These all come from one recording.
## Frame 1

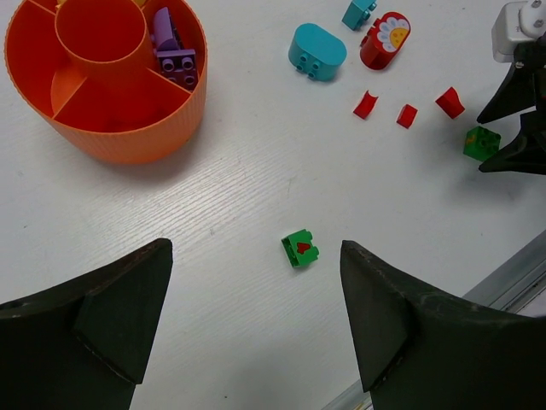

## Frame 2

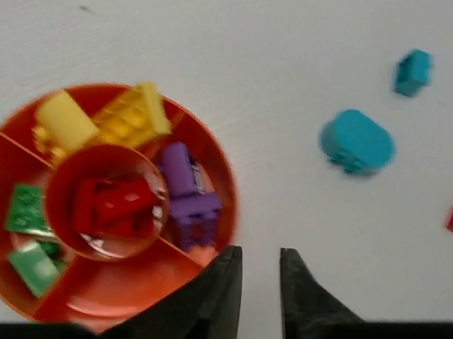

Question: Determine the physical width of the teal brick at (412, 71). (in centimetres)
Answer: 3.3 centimeters

